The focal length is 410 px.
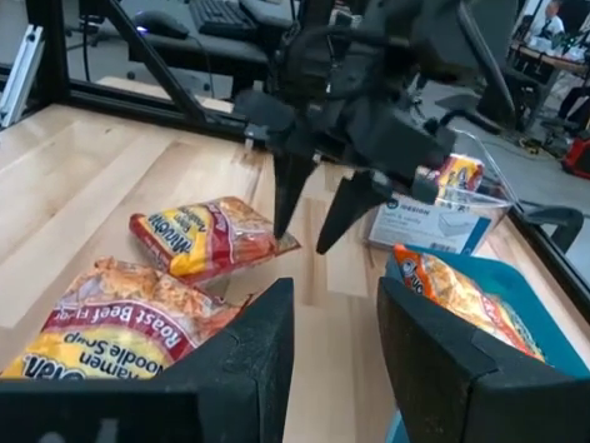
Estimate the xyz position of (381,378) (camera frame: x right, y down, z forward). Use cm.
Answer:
(6.9, 12.4, 31.7)

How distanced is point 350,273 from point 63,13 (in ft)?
1.764

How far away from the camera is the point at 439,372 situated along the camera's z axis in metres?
0.069

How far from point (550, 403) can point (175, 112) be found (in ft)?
2.176

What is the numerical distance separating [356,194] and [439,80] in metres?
0.114

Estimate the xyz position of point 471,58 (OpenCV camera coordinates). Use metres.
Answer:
(0.102, -0.094, 0.229)

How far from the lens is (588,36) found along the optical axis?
348.1 centimetres

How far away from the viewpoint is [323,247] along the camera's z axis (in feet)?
1.153

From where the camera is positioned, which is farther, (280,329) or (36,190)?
(36,190)

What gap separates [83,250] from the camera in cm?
36.7

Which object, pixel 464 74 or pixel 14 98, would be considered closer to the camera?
pixel 464 74

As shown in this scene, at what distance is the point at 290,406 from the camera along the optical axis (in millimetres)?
282

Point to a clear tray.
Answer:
(436, 220)

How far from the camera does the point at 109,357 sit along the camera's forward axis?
0.234 meters

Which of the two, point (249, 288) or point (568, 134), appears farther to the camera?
point (568, 134)

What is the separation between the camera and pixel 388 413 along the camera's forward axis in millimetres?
292

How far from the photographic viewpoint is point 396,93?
284 millimetres

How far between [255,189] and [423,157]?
0.941ft
